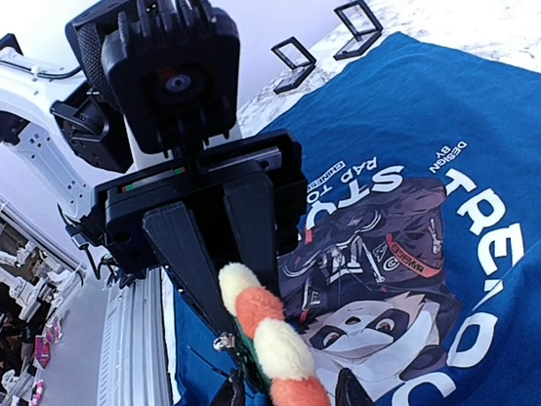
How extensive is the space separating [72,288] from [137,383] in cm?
64.0

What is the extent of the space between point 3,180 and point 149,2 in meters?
0.871

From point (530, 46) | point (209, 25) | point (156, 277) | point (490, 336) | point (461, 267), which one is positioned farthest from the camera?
point (156, 277)

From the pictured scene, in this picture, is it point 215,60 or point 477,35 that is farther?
point 477,35

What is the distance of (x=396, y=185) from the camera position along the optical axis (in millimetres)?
243

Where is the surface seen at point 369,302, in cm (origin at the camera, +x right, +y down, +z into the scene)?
(6.0, 6.0, 19.0)

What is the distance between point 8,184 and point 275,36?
769 mm

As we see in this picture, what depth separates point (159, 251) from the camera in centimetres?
12.0

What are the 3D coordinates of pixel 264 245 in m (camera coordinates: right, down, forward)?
(-0.002, 0.016, 0.122)

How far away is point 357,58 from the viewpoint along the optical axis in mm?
489

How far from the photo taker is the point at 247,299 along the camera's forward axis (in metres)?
0.087

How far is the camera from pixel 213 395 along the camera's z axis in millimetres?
221

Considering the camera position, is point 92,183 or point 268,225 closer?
point 268,225

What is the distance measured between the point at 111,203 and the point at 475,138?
0.790 ft

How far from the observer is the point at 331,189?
0.296 meters

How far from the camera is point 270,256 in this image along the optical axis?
4.75 inches

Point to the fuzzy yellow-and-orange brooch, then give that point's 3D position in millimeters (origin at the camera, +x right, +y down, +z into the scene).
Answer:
(284, 359), at (3, 36, 71)

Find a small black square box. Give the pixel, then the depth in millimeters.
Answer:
[294, 52], 612 millimeters

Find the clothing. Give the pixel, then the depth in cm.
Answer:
(519, 302), 11.5 cm

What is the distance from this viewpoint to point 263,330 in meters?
0.078
